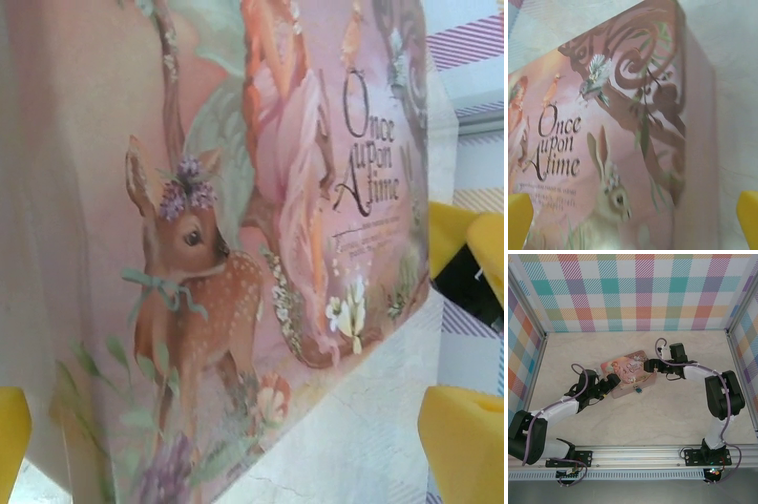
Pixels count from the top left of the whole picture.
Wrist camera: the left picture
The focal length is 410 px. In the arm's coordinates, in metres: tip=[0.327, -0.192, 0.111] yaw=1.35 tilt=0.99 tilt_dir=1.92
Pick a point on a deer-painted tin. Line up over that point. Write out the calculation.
Deer-painted tin: at (207, 210)
Where the gripper would land: (194, 401)
Error right in the picture ~ 0.004 m
Error up in the picture ~ 0.046 m
Picture right, in the arm's axes = (cos(yaw), sin(yaw)) = (cos(1.35), sin(1.35)) = (0.219, 0.976)
Picture up, in the arm's axes = (-sin(yaw), cos(yaw)) = (-0.976, 0.219)
Move = error right * picture right + error up * picture up = 0.004 * (0.219, 0.976) + 0.046 * (-0.976, 0.219) = (-0.044, 0.014) m
Target = tip + move = (0.327, -0.192) + (-0.044, 0.014) = (0.283, -0.178) m
Length of the move = sqrt((-0.044)**2 + 0.014**2) = 0.046 m
Already lined up (within 0.02 m)? 0.046 >= 0.02, so no
